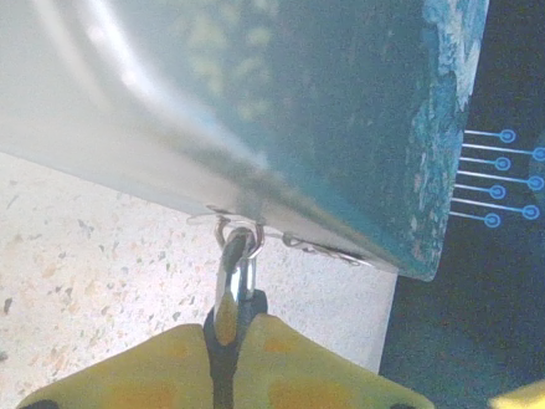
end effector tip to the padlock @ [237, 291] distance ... 15 millimetres.
